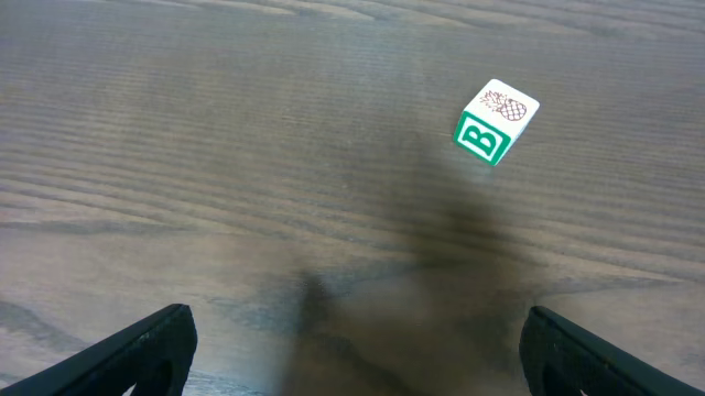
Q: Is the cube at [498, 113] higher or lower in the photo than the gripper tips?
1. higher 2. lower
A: 1.
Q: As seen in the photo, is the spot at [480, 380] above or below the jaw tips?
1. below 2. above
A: 1.
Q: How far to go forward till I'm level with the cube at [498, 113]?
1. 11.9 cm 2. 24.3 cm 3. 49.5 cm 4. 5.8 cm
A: 1.
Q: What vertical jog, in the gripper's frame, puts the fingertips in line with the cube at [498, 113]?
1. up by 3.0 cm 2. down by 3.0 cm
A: 1.
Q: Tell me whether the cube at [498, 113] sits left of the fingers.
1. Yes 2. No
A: 2.
